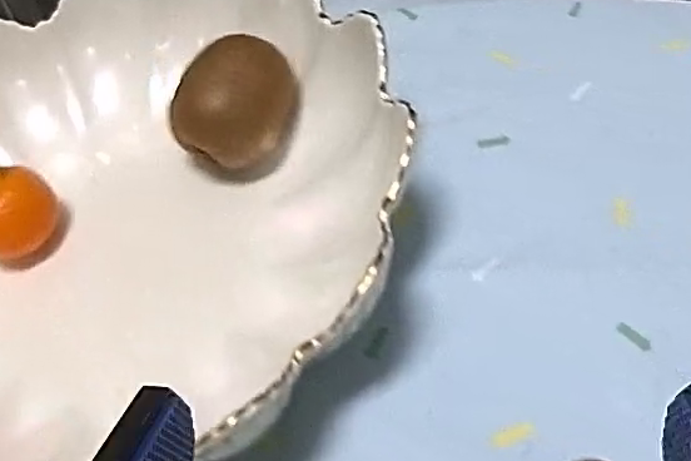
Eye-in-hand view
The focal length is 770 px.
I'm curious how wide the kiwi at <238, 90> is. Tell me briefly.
Width-wise, the kiwi at <238, 90> comes in at 2.1 inches.
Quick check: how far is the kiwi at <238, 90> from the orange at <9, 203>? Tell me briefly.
Measured in 3D, the distance from the kiwi at <238, 90> to the orange at <9, 203> is 4.6 inches.
